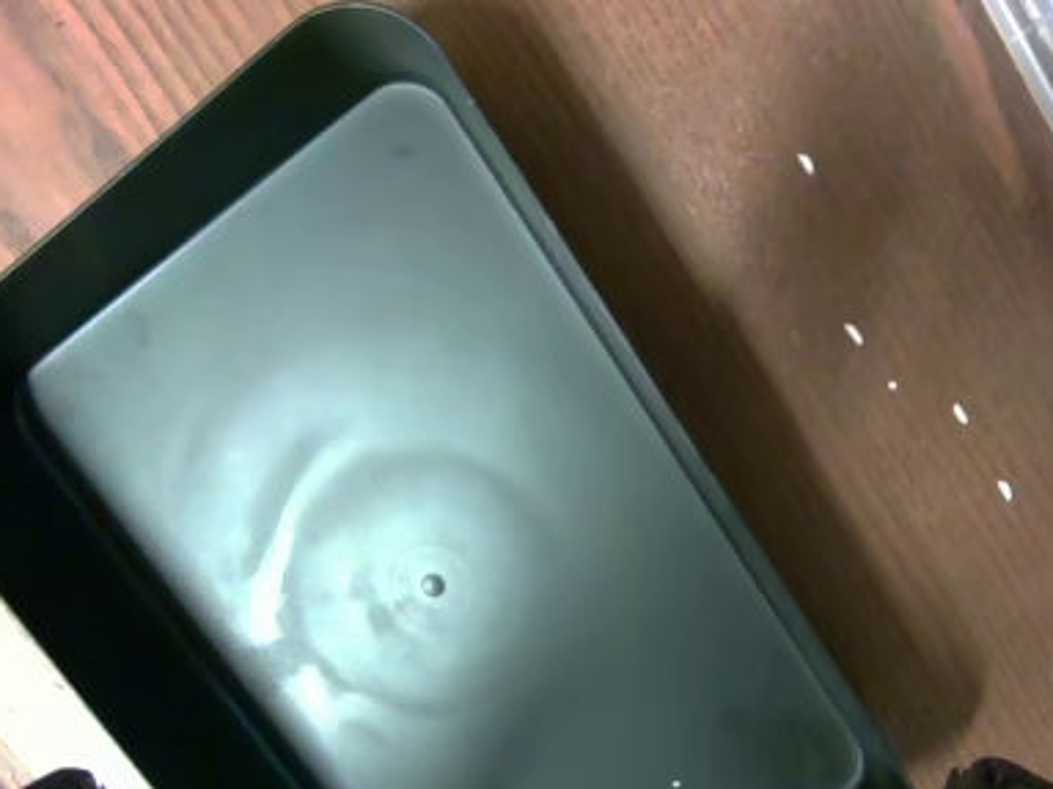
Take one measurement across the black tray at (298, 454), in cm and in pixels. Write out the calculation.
Physical size ≈ 18.6 cm
Edge pixels: (135, 761), (672, 417)
Size in pixels = √((672 - 135)² + (761 - 417)²) = 638 px
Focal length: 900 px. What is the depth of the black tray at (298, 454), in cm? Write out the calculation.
Depth = focal length × physical size / size in pixels = 900 × 18.6 / 638 = 26.2 cm
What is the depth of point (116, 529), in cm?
28.6
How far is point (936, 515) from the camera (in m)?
0.252
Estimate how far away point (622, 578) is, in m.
0.266
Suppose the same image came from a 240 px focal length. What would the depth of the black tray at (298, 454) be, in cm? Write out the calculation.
Depth = focal length × physical size / size in pixels = 240 × 18.6 / 638 = 7.0 cm
